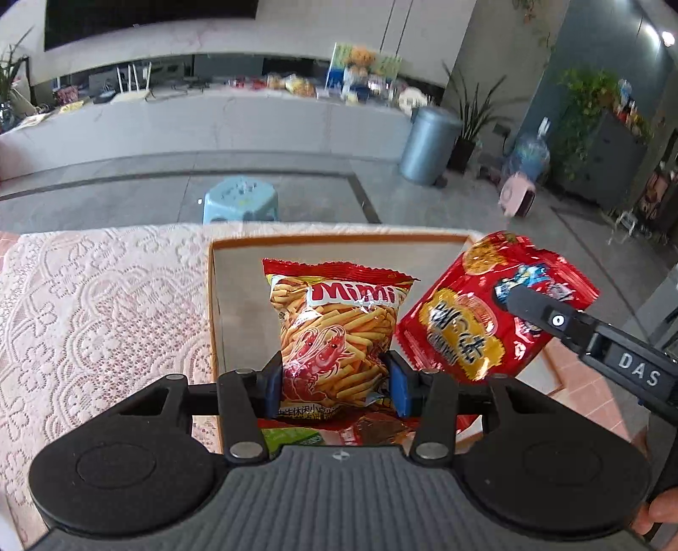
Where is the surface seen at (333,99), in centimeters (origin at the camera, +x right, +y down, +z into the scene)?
(-3.3, -93.7, 142.6)

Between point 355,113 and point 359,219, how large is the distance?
2.074 ft

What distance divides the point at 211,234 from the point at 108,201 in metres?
1.051

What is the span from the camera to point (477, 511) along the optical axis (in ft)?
0.143

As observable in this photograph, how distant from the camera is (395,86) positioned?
153.6cm

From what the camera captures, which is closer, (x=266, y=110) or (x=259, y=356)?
(x=259, y=356)

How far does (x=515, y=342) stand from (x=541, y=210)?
2.234 m

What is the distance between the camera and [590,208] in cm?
242.0

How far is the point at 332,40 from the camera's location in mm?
1338

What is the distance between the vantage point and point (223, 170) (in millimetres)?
1336

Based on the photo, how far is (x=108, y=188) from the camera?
3.634 feet

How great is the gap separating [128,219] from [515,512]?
133.1 cm

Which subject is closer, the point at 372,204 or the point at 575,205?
the point at 372,204

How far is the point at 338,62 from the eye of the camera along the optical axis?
4.665 feet

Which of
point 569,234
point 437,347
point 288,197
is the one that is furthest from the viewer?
point 569,234

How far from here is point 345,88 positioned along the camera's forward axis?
1.468 meters

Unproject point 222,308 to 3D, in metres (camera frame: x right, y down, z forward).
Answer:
(-0.131, 0.028, 0.335)

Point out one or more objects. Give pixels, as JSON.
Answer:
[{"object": "open box", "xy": [214, 305]}]
